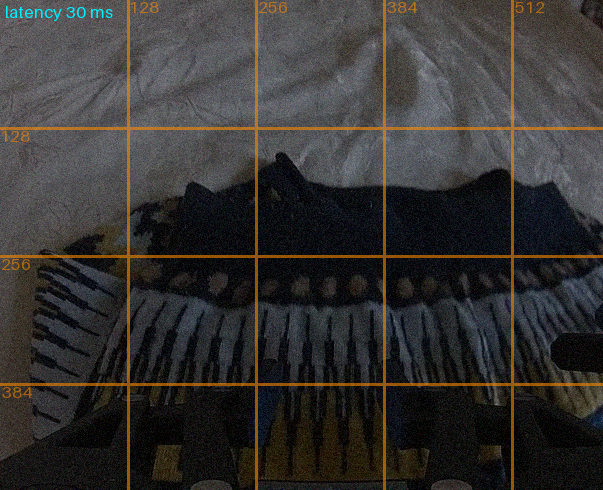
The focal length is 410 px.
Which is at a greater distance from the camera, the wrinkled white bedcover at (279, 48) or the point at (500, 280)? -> wrinkled white bedcover at (279, 48)
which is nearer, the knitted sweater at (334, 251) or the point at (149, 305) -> point at (149, 305)
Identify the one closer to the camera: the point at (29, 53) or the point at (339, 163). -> point at (339, 163)
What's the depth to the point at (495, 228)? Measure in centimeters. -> 26.3
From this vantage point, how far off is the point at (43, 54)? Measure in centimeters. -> 36.7
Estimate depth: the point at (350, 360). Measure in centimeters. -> 19.1
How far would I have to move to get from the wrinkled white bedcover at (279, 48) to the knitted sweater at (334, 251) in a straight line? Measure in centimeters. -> 28.6
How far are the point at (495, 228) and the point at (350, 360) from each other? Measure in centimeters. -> 15.1
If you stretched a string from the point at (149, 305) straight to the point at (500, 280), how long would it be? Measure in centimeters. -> 20.6
